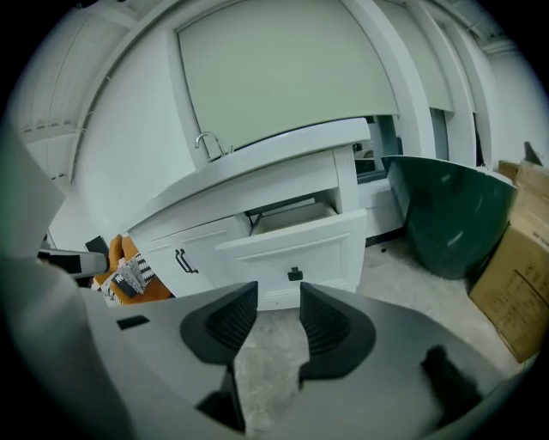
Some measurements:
camera depth of the spot at <380, 241> (cm): 86.2
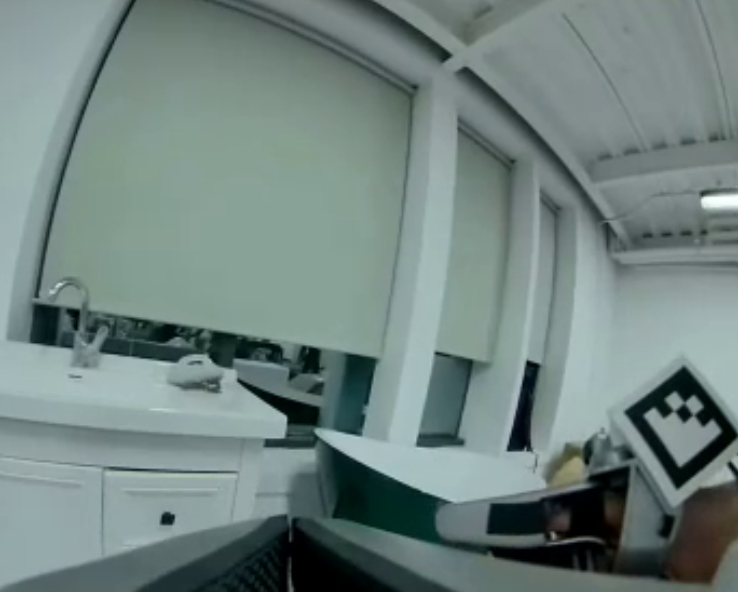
camera depth of the spot at <359, 348> (cm): 163.0
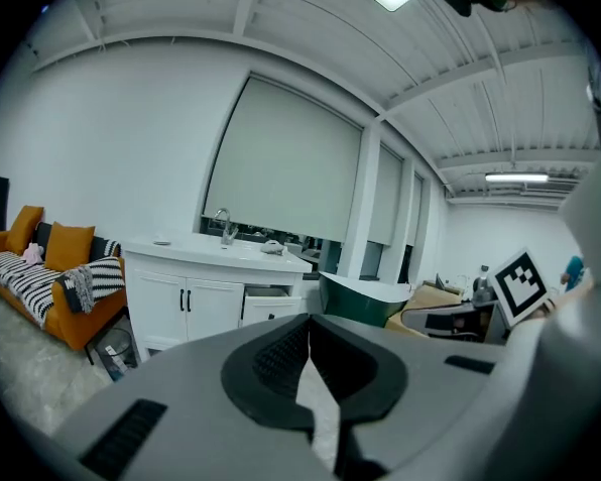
camera depth of the spot at <292, 234> (cm): 176.7
